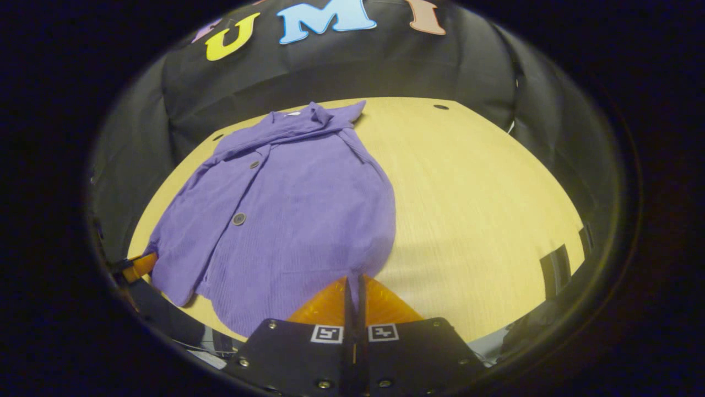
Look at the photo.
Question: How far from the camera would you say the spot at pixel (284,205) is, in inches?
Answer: 7.7

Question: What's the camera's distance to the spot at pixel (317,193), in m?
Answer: 0.204

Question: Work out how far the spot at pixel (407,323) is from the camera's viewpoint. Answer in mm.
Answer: 64

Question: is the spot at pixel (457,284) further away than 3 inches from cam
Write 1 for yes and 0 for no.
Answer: 1

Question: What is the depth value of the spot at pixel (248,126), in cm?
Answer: 51.5

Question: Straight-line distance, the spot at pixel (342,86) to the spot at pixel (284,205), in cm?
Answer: 57.8

